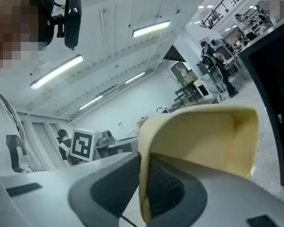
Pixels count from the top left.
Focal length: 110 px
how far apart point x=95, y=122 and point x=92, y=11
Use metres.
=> 3.774 metres
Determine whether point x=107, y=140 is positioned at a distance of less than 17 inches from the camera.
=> Yes
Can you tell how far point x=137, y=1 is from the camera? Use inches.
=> 60.8 inches
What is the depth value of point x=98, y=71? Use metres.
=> 3.206 metres
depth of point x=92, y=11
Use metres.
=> 1.309 metres
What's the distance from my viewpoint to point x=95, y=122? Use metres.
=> 4.316 metres
